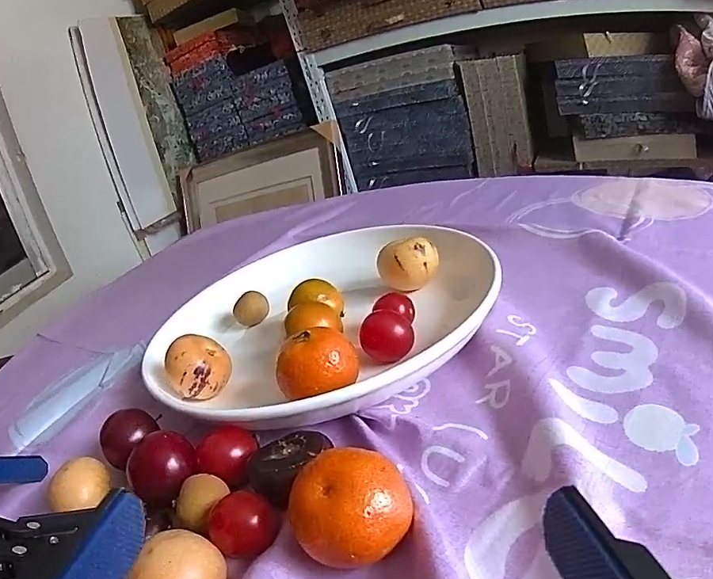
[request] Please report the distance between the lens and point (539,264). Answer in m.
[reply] Estimated at 0.369 m.
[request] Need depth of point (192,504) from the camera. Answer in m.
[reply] Maybe 0.201 m.
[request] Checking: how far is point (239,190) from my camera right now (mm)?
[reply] 1591 mm.
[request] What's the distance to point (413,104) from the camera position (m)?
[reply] Around 1.356 m.
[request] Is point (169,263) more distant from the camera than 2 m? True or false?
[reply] false
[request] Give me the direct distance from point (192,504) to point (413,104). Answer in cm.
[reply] I'd say 134.5 cm.
